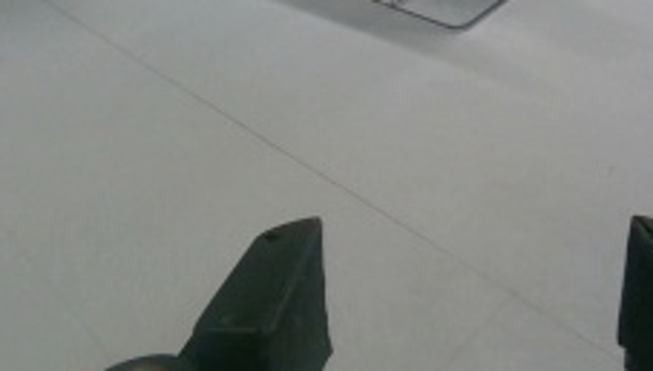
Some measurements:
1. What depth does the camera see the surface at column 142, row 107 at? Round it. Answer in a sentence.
The surface at column 142, row 107 sits 0.30 m from the camera.
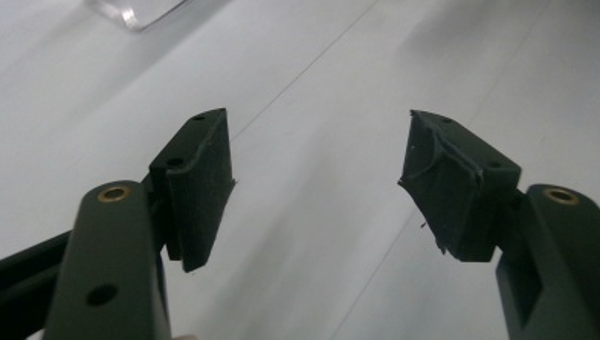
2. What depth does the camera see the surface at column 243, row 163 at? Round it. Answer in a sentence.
The surface at column 243, row 163 sits 0.16 m from the camera.
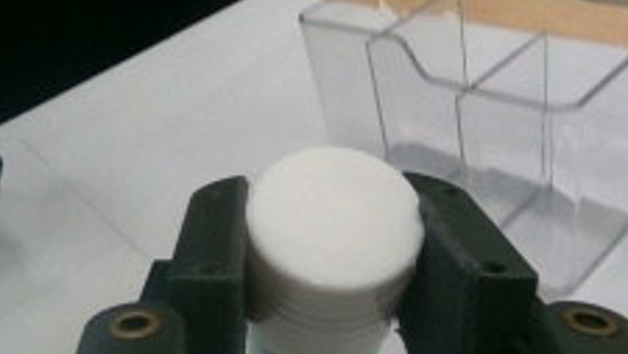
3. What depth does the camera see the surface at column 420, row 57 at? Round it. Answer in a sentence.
The surface at column 420, row 57 sits 0.28 m from the camera.
